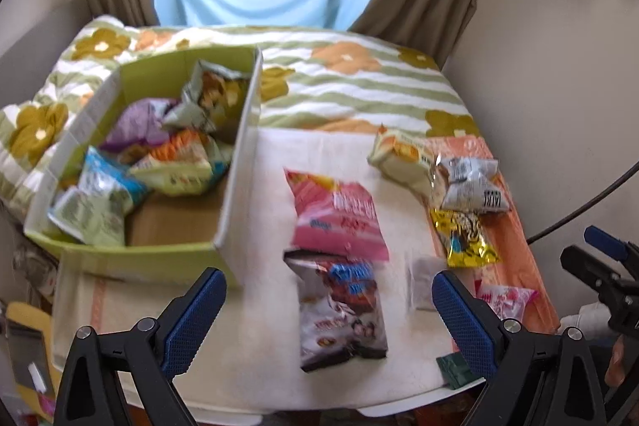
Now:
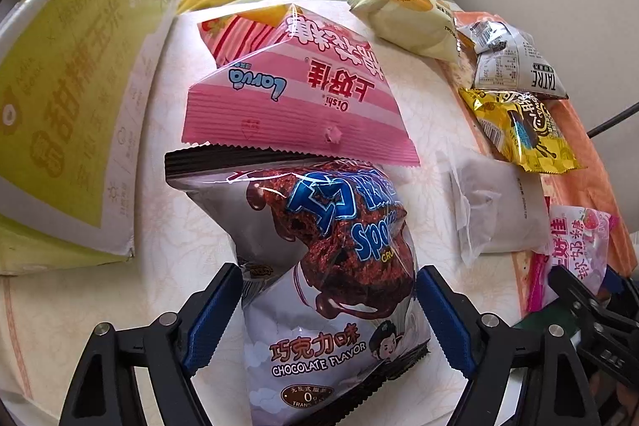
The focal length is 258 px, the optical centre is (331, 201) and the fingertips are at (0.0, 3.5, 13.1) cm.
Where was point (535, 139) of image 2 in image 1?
[466, 246]
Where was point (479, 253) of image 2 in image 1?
[415, 308]
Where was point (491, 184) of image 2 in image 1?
[432, 272]
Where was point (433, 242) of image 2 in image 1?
[395, 299]
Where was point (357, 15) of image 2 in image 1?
[372, 164]
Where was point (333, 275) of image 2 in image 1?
[342, 298]
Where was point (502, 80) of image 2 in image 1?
[460, 203]
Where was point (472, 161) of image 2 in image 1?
[421, 259]
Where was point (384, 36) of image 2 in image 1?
[387, 174]
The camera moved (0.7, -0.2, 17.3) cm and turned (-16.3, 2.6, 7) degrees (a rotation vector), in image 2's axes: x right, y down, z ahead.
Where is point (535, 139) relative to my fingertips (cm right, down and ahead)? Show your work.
Same point in image 1: (466, 246)
Lens distortion: too large to triangulate
Depth ≈ 15.6 cm
Right of the camera ≈ 16.6 cm
Down from the camera ≈ -5.0 cm
Offset = (right, down, depth) - fingertips = (16.6, -5.0, 15.6) - (0.0, 3.5, 13.1) = (16.6, -8.5, 2.5) cm
Would the fingertips close on that exact spot? no
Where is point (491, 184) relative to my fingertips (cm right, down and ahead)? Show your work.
Same point in image 1: (432, 272)
Lens distortion: too large to triangulate
Depth ≈ 17.5 cm
Right of the camera ≈ 12.6 cm
Down from the camera ≈ -1.3 cm
Offset = (right, down, depth) - fingertips = (12.6, -1.3, 17.5) - (0.0, 3.5, 13.1) = (12.6, -4.8, 4.4) cm
Would the fingertips close on that exact spot? no
